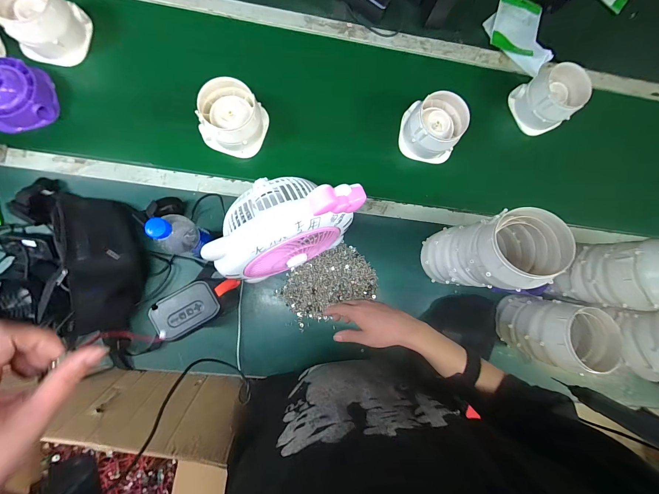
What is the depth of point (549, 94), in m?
0.674
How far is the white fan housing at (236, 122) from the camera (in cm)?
64.5
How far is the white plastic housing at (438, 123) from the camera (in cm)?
68.0
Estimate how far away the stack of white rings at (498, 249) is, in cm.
56.3
